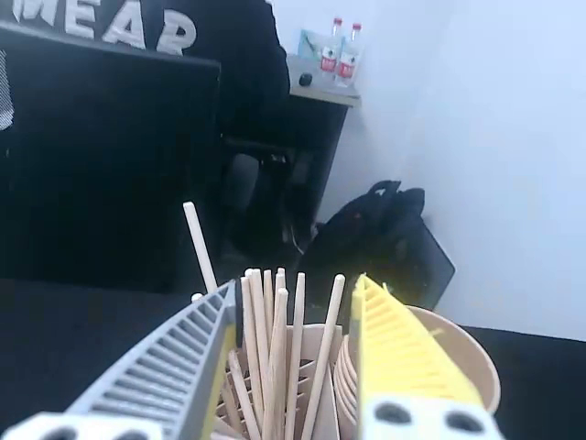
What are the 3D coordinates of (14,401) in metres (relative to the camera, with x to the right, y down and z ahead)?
(-0.213, 0.147, 0.329)

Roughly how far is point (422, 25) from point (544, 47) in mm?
692

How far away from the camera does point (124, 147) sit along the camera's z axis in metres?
0.65

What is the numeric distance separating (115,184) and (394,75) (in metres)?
1.64

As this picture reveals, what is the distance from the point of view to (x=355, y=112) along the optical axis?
205.7 centimetres

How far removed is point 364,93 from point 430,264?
2.849 feet

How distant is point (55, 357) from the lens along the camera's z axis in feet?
1.21

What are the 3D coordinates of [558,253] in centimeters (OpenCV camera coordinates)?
(76.2, 10.7, 115.9)

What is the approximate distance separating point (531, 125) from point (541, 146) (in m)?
0.09

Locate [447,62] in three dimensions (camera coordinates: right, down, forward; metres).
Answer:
(0.705, -0.654, 1.800)

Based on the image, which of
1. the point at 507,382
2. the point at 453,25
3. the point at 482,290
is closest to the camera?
the point at 507,382

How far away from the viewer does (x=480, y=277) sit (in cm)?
144.8

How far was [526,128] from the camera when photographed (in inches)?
52.35

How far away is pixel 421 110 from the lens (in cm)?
196.3

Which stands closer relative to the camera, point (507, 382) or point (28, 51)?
point (507, 382)

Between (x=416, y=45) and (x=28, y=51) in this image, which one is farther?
(x=416, y=45)

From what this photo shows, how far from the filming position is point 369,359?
3.53 inches

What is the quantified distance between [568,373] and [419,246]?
139.9cm

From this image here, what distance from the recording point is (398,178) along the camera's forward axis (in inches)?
86.63

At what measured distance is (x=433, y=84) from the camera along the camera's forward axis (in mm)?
1886

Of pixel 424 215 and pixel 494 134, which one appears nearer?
pixel 494 134

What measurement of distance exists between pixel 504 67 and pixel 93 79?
4.555 feet

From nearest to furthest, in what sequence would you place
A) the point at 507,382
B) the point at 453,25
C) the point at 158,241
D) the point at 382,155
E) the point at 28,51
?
the point at 507,382 → the point at 28,51 → the point at 158,241 → the point at 453,25 → the point at 382,155
